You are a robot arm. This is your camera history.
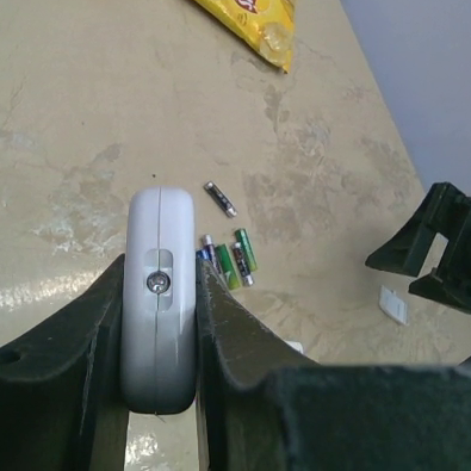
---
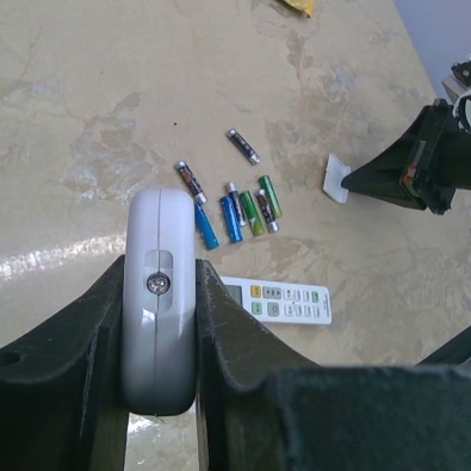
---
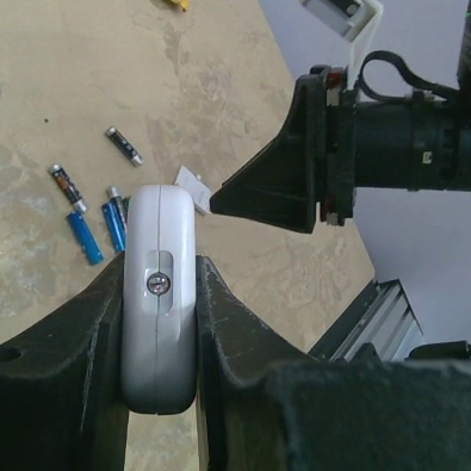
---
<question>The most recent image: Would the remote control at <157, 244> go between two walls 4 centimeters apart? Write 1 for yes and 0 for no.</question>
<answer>1</answer>
